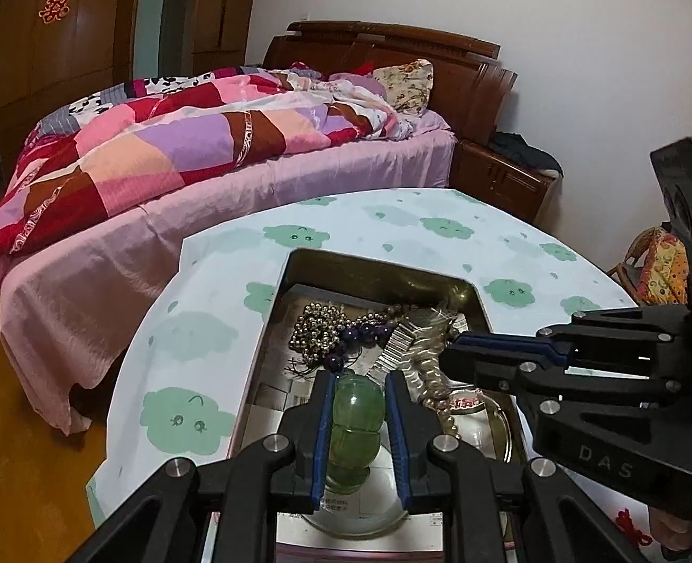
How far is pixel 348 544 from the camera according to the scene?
0.120 m

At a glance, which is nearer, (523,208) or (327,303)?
(327,303)

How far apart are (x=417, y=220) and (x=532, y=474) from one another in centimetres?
35.5

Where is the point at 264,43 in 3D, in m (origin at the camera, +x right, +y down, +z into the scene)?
(-0.824, -2.354, 2.513)

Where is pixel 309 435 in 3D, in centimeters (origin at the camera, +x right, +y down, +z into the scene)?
(-1.0, 4.2, 8.1)

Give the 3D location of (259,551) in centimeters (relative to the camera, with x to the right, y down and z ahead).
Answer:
(-1.6, 4.9, 4.2)

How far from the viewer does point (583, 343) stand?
11.8 centimetres

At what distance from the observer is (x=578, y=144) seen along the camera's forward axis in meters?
1.343

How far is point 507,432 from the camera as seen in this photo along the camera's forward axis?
0.550ft

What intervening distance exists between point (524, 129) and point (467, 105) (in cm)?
38.6

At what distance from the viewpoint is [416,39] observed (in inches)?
61.40

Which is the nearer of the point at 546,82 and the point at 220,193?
the point at 220,193

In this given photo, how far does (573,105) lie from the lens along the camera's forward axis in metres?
1.261

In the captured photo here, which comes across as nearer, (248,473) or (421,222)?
(248,473)

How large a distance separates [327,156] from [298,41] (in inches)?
74.19

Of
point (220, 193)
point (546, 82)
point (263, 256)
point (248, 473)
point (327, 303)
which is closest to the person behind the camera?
point (248, 473)

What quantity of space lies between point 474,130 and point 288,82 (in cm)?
98.5

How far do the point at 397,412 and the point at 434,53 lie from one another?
2028 millimetres

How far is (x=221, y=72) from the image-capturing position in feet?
5.642

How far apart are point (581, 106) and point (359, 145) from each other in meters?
1.313

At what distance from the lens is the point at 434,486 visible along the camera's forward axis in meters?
0.064

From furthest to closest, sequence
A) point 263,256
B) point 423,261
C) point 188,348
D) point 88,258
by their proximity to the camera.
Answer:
point 88,258, point 423,261, point 263,256, point 188,348

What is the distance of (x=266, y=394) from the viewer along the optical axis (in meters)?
0.185
